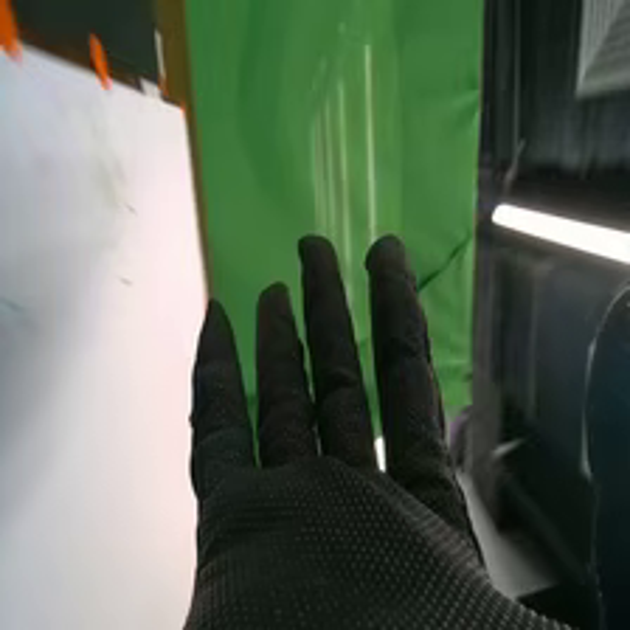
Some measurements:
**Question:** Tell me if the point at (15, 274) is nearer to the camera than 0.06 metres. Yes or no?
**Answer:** no

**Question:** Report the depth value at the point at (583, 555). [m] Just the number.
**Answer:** 2.092

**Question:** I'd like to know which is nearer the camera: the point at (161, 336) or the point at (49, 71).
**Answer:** point at (49, 71)

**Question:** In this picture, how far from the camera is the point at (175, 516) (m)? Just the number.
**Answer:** 0.305

